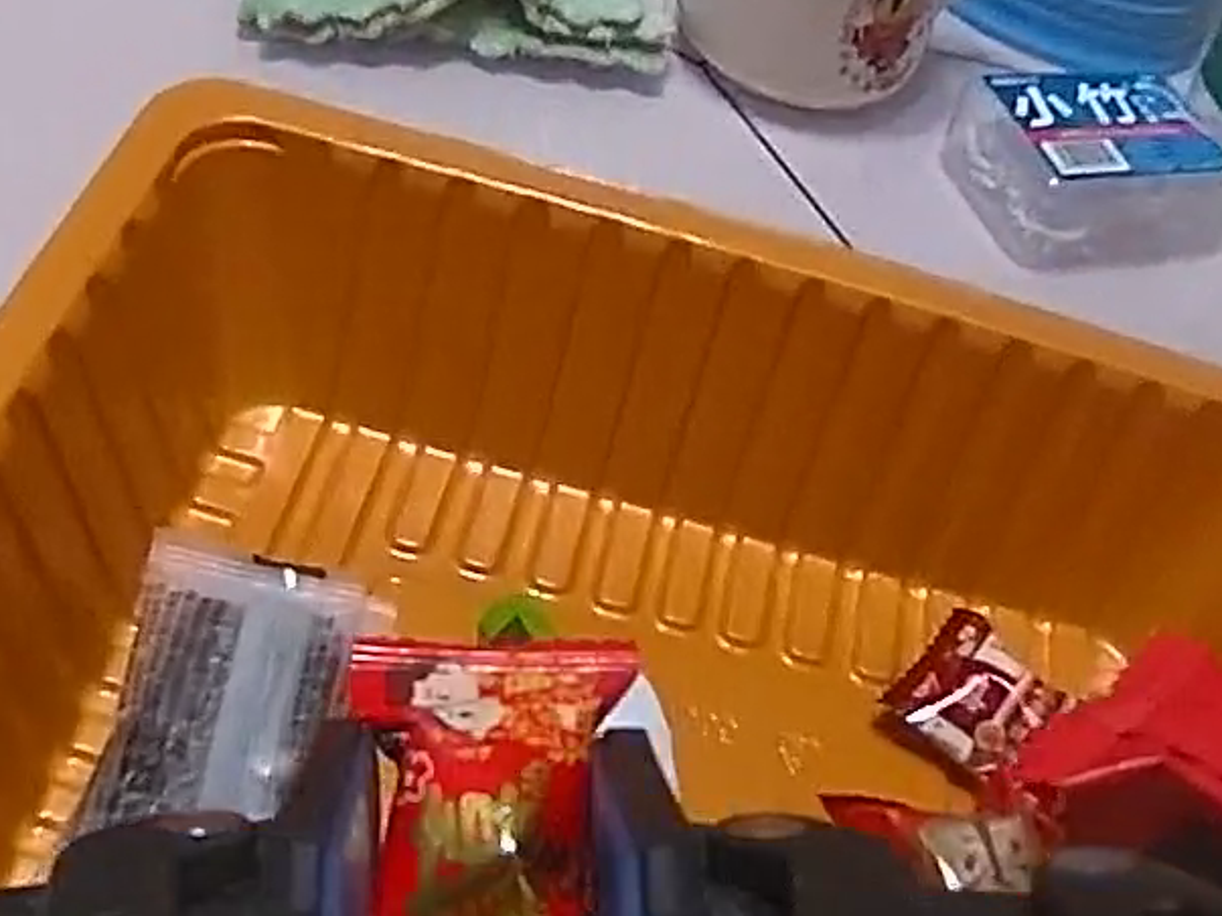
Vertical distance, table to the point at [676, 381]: 36 millimeters.
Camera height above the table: 264 millimeters.
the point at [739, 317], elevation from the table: 54 millimeters.
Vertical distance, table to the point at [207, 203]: 52 millimeters.
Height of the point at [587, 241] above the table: 61 millimeters.
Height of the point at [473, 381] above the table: 23 millimeters.
